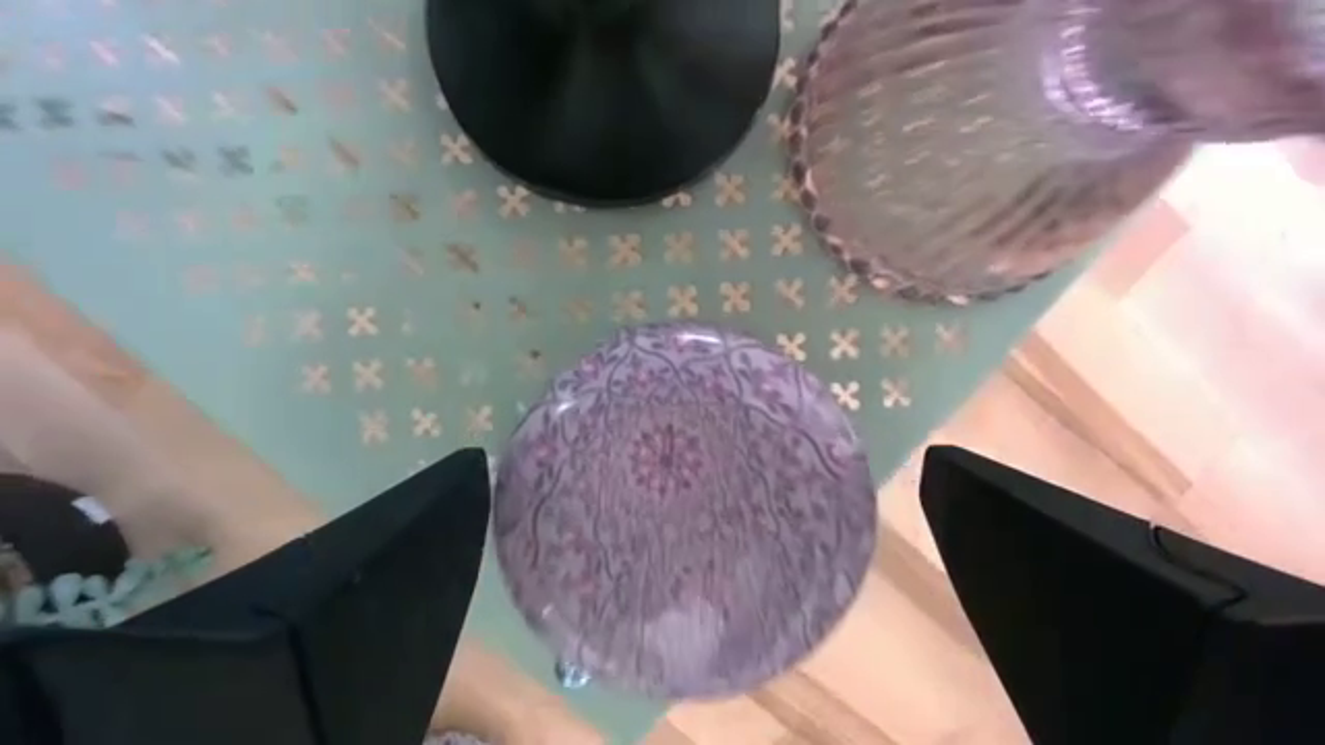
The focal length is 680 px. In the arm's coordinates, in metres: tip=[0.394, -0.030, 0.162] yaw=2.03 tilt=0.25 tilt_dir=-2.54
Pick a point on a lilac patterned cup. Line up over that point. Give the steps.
Lilac patterned cup: at (684, 503)
Spot straight below the gripper: (723, 483)
Error right in the image: about -0.006 m
Error up in the image: about -0.001 m
Image right, in the arm's axes = (cos(yaw), sin(yaw)) = (cos(2.03), sin(2.03)) = (-0.443, 0.896)
Image up, in the arm's axes = (-sin(yaw), cos(yaw)) = (-0.896, -0.443)
Move = error right * image right + error up * image up = -0.006 * (-0.443, 0.896) + (-0.001) * (-0.896, -0.443) = (0.004, -0.005) m
Goal = tip + move = (0.394, -0.030) + (0.004, -0.005) = (0.398, -0.035) m
Distance to move = sqrt(0.004^2 + (-0.005)^2) = 0.006 m
Lined up already (within 0.02 m)? 0.006 < 0.02, so yes
